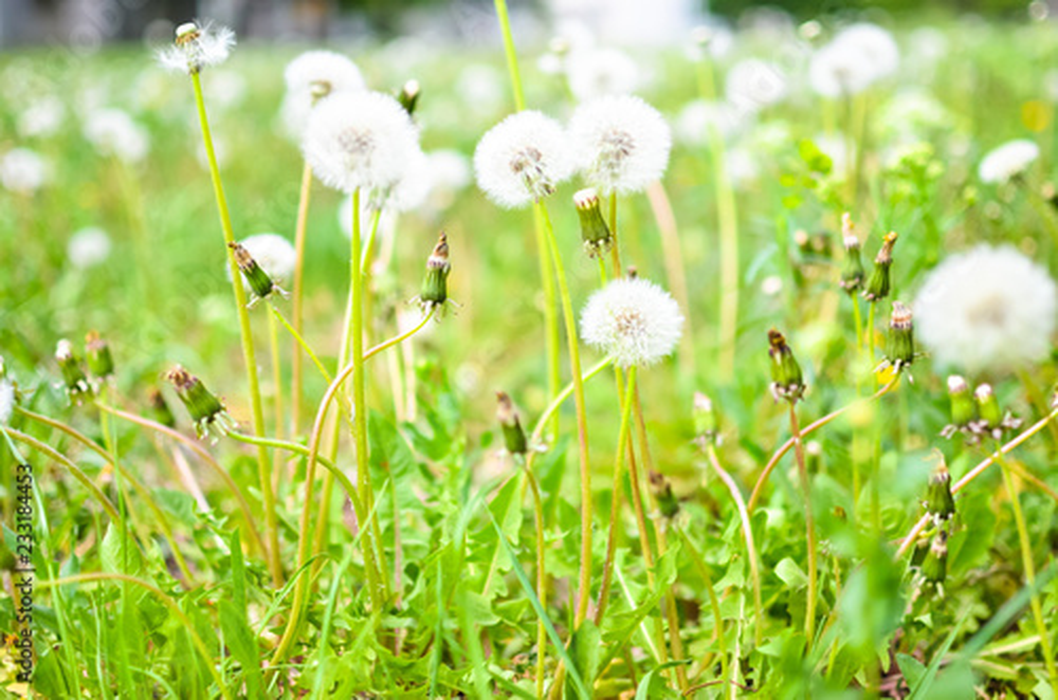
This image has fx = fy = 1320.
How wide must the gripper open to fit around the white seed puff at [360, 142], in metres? 0.040
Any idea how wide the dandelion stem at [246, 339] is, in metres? 0.004
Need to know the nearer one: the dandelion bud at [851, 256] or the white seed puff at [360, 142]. white seed puff
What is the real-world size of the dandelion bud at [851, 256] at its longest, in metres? 0.033
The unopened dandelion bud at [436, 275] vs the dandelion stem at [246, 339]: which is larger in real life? dandelion stem
